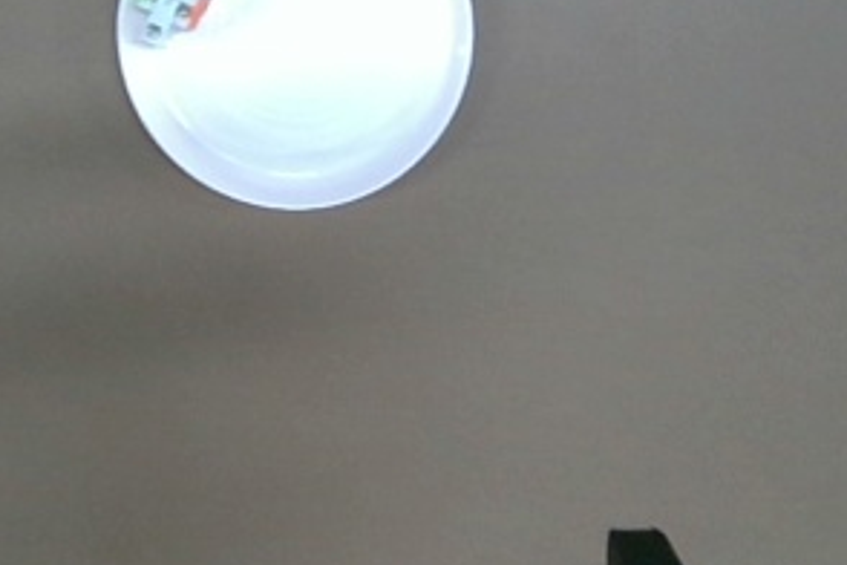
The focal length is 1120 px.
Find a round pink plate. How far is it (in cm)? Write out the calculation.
Position in the image: (347, 73)
Edges: (116, 33), (473, 33)
Span in the image = 473 − 116 = 357 px
Actual span ≈ 18.6 cm
Depth = focal length × actual span ÷ span in the image = 1120 × 18.6 ÷ 357 = 58.4 cm
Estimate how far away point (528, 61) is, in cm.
59.9
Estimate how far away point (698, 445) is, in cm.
63.0
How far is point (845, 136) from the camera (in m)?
0.60
